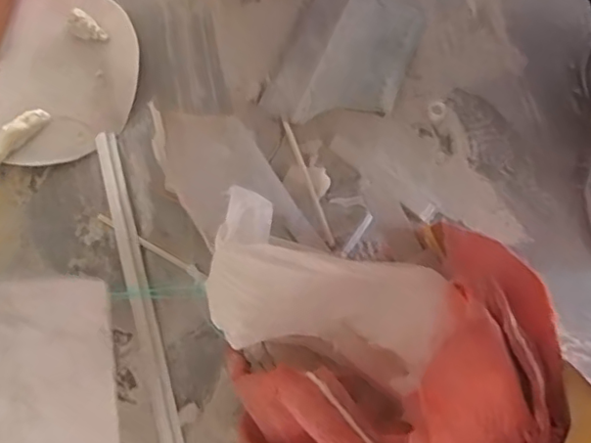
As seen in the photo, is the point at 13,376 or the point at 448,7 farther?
the point at 448,7

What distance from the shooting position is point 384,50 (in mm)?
593

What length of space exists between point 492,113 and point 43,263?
46.5cm

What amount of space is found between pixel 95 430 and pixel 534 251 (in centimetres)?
43.7

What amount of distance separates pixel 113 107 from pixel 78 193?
3.75 inches

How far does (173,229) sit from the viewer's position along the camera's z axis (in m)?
0.552

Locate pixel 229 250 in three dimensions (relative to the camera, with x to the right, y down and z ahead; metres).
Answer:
(-0.048, 0.021, 0.417)

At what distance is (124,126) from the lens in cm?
56.9

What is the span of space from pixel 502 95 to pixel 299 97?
20.9 centimetres

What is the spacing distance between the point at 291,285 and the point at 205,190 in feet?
0.445

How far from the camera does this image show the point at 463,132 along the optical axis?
590mm

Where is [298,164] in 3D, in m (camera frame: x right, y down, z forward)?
(0.003, -0.056, 0.562)

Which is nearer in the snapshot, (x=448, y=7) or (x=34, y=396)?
(x=34, y=396)

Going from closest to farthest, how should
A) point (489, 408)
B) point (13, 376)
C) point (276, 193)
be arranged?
point (489, 408), point (13, 376), point (276, 193)

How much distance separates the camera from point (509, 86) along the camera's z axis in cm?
61.2

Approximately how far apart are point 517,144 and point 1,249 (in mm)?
511

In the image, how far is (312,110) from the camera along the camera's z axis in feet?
1.890

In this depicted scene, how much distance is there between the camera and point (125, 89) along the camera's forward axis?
577 millimetres

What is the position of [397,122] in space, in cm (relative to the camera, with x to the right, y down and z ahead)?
(10.2, -10.0, 58.9)

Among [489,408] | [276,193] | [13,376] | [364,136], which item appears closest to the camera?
[489,408]

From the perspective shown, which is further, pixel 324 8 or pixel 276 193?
pixel 324 8

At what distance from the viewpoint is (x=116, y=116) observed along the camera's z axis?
1.874 ft

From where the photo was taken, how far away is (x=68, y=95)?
0.583 metres
